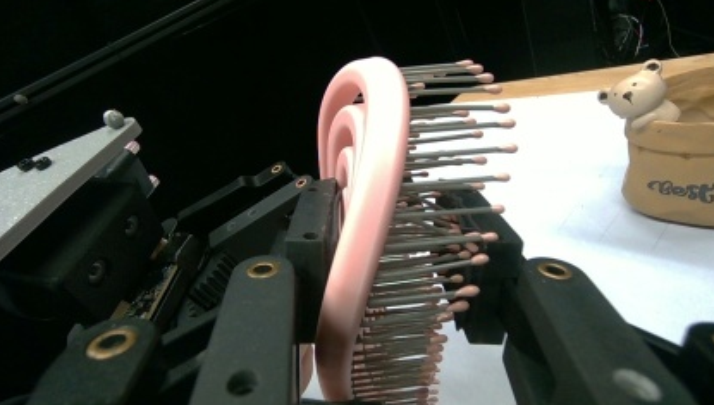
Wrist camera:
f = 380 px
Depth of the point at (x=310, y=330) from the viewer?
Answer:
77 mm.
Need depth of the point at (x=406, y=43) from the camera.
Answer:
1445 mm.
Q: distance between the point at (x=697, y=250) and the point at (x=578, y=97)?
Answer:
262 mm.
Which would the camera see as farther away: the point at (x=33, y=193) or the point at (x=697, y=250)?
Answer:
The point at (x=697, y=250).
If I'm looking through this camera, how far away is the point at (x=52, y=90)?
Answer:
843 mm.
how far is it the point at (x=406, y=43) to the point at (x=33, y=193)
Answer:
1498 mm.
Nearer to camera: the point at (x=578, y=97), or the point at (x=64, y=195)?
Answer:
The point at (x=64, y=195).
